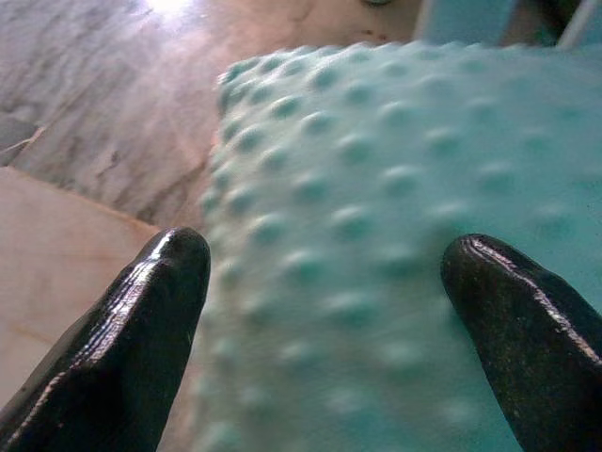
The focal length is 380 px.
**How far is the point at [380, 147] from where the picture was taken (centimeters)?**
It's about 12.7cm away.

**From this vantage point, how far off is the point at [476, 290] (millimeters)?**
87mm.

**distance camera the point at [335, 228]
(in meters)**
I'd estimate 0.116m.

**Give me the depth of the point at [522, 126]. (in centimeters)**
Depth: 12.8cm.

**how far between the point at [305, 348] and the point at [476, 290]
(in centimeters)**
They're about 4.7cm apart.

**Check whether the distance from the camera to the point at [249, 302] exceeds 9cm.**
yes

